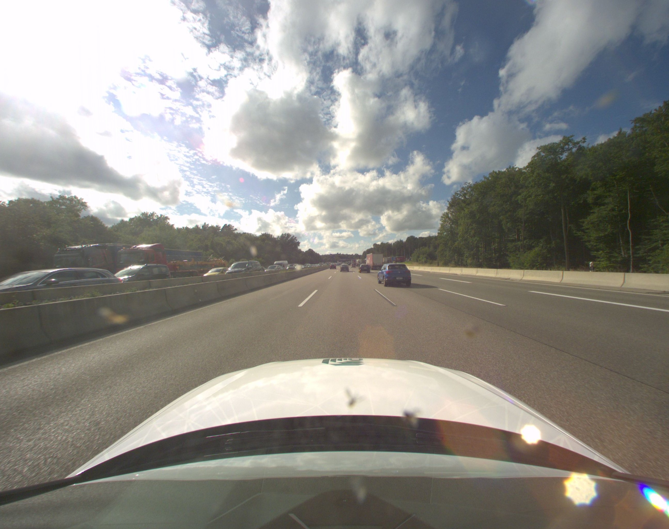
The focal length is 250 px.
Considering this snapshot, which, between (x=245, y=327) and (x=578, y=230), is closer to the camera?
(x=245, y=327)

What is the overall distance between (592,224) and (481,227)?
28.4m

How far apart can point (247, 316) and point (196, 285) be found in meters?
4.39

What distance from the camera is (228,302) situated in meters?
10.8

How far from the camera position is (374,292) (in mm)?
13269

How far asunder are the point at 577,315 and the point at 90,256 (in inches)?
1156

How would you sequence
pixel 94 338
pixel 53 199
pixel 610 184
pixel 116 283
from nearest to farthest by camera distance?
pixel 94 338
pixel 116 283
pixel 610 184
pixel 53 199

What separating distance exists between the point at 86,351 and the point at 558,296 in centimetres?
1527

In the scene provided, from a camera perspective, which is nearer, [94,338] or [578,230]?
[94,338]

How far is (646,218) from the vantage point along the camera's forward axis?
43656 mm

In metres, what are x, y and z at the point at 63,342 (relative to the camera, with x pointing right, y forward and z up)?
(-5.66, 5.14, -1.61)

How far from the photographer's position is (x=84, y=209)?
213ft

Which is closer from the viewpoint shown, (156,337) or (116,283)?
(156,337)

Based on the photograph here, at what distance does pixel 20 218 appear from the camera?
29.4 m

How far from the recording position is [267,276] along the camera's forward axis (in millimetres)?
20058

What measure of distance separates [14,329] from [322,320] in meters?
6.01

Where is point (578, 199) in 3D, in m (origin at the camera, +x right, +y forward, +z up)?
(47.30, 49.58, 12.33)

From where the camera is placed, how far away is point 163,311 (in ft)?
27.0

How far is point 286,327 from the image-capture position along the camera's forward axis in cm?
603

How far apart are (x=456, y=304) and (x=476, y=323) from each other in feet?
9.68

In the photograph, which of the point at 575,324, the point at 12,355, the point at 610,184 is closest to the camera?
the point at 12,355

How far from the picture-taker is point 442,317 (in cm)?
694

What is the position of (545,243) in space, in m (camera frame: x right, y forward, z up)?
(45.27, 54.96, 4.30)
